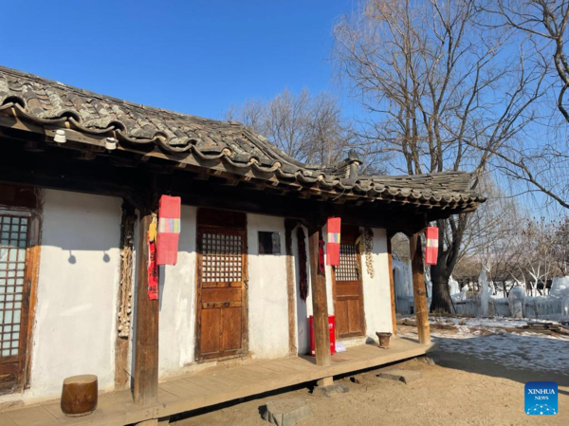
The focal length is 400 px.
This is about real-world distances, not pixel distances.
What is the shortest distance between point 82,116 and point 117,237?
203 centimetres

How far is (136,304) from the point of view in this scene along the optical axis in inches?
197

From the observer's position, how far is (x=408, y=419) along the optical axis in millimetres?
4902

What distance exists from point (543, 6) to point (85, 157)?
1026cm

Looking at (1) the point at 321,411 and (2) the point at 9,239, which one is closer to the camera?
(2) the point at 9,239

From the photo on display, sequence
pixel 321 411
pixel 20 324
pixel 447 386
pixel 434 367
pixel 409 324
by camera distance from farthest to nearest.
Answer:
pixel 409 324 → pixel 434 367 → pixel 447 386 → pixel 321 411 → pixel 20 324

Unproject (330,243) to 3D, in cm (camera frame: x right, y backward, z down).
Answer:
(74, -635, 49)

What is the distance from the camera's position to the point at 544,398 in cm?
510

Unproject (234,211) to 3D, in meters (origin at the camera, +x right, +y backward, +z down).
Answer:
(-0.74, -5.90, -0.03)

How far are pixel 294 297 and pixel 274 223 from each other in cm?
133

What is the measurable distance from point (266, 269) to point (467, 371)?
4.22 m

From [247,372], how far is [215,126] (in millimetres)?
4733

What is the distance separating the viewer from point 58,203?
468 cm

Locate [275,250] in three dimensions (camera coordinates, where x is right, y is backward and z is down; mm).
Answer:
(-154, -6793, 650)

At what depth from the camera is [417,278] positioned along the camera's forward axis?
8.49 m

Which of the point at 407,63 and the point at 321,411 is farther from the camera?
the point at 407,63

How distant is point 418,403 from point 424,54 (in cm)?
1370

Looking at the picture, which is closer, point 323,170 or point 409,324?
point 323,170

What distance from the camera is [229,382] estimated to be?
5121mm

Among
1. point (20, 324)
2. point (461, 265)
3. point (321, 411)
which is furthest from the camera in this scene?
point (461, 265)

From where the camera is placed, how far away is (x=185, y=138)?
3.83 meters

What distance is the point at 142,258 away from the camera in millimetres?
4461

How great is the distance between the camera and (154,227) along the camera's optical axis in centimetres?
451
